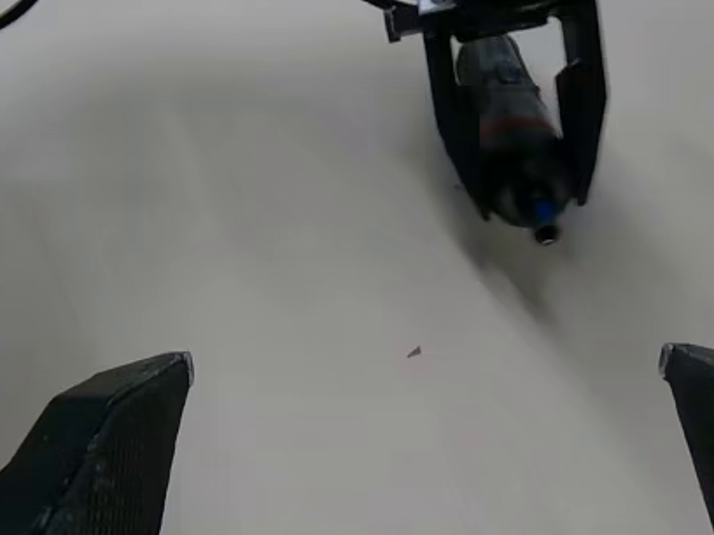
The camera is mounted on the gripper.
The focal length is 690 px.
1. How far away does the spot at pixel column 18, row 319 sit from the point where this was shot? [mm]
It's 272 millimeters away.
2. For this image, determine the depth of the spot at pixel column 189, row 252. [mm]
Depth: 293 millimeters.
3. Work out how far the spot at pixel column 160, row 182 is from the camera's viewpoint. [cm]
Estimated at 32 centimeters.
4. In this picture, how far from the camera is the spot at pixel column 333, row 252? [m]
The spot at pixel column 333, row 252 sits about 0.30 meters away.
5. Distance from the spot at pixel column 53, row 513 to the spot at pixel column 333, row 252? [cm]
Estimated: 24 centimeters.
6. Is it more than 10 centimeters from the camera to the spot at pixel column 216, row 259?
yes
